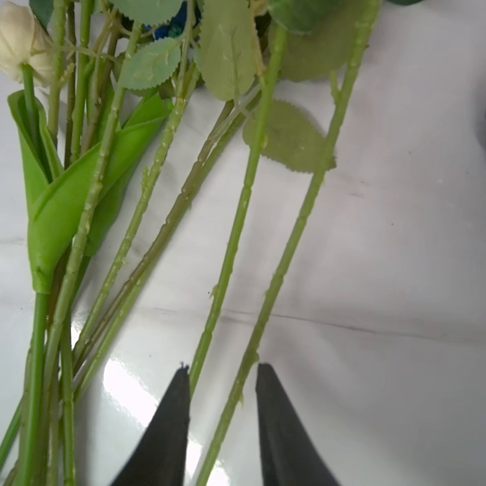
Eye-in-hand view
Sliding the white bud straight sideways out of the frame, which way is the longer trip, left or right? -> right
Which way, right or left, should the white bud be pushed, as seen from the camera, to bring it to the middle of the picture? -> right
